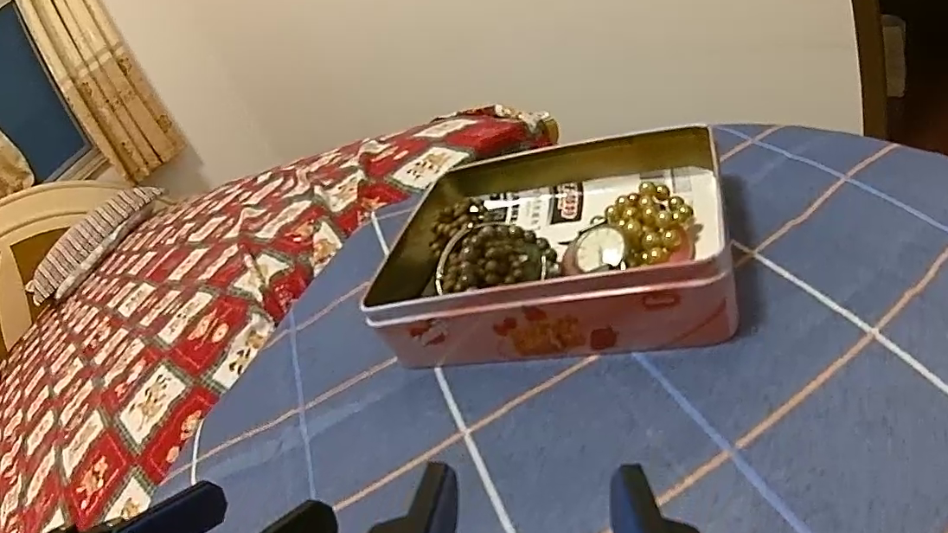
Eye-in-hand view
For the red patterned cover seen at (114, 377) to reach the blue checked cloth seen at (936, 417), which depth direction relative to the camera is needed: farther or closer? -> closer
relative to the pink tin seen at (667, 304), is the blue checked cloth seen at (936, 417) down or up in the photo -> down
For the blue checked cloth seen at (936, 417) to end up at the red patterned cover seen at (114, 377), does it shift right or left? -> left
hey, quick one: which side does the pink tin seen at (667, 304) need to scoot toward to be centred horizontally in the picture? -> left
